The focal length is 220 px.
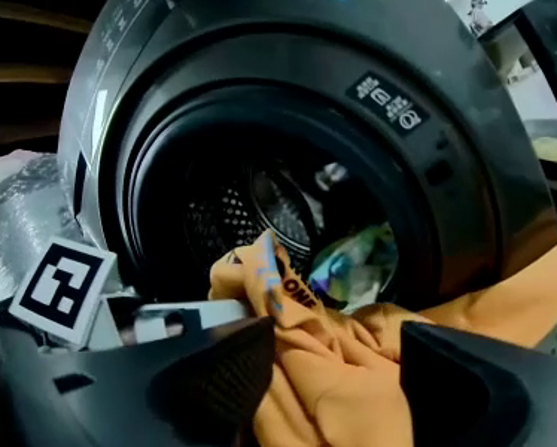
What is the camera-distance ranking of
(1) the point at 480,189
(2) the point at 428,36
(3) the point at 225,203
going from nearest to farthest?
1. (2) the point at 428,36
2. (1) the point at 480,189
3. (3) the point at 225,203

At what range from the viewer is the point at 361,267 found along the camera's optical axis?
308 millimetres

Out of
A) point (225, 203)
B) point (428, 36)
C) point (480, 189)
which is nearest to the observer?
point (428, 36)

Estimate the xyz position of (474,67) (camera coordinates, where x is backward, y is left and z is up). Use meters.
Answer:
(-0.094, -0.128, 0.109)

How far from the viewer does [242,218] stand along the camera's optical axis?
2.247 feet

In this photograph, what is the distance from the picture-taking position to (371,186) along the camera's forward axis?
16.5 centimetres

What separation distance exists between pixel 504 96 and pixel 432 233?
125 millimetres

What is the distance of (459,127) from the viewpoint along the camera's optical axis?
4.48 inches

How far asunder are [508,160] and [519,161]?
0.011 metres

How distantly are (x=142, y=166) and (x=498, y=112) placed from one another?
339 mm

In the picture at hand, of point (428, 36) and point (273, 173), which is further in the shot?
point (273, 173)

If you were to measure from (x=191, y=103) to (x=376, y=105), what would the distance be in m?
0.160

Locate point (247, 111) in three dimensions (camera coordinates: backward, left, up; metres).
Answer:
(-0.174, 0.028, 0.091)

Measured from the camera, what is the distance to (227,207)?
639 mm

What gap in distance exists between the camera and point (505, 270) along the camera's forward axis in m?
0.135

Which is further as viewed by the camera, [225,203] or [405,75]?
[225,203]

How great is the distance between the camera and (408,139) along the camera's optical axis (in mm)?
135

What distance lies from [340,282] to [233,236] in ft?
1.303

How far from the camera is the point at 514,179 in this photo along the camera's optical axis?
110 millimetres

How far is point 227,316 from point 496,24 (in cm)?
73.4

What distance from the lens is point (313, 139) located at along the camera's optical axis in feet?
0.543

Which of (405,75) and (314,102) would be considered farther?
(314,102)

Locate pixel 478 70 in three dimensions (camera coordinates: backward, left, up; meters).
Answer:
(-0.094, -0.132, 0.107)
